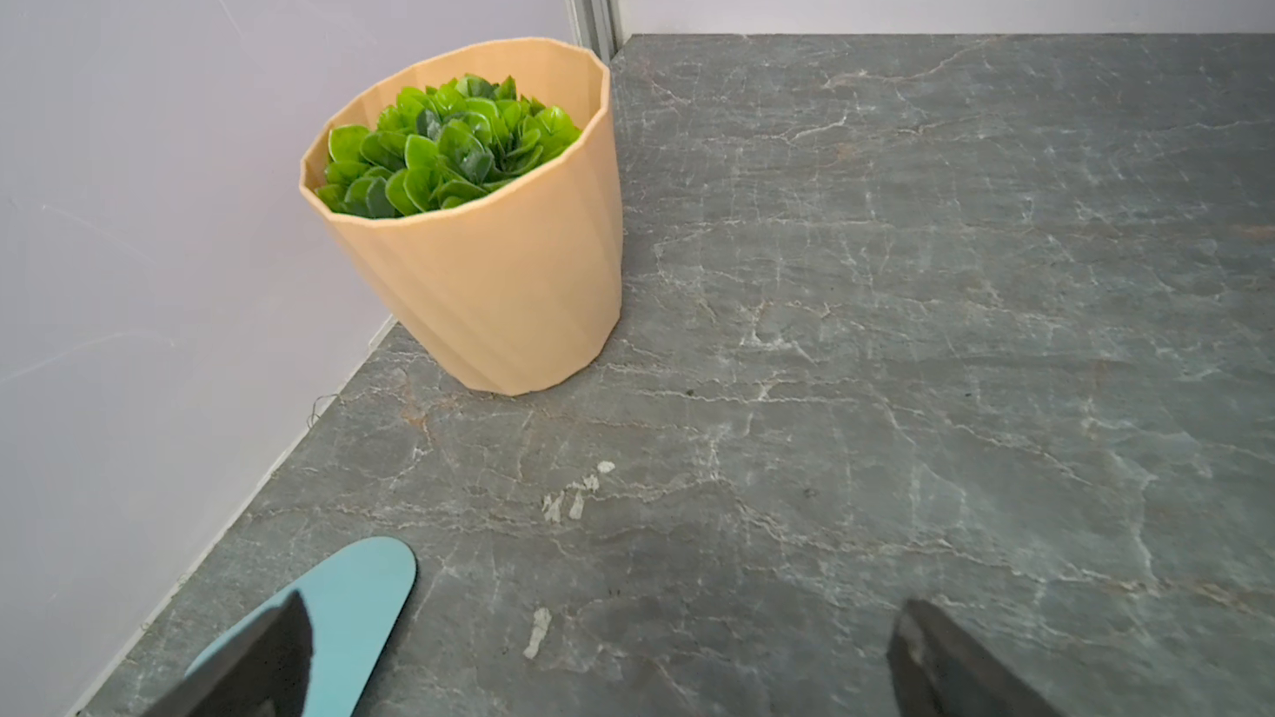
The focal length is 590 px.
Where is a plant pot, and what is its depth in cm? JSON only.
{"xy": [507, 283], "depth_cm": 23.3}
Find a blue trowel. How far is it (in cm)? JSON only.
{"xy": [354, 608], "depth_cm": 23.7}
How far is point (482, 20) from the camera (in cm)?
45.4
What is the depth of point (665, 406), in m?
0.282
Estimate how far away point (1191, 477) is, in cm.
21.4
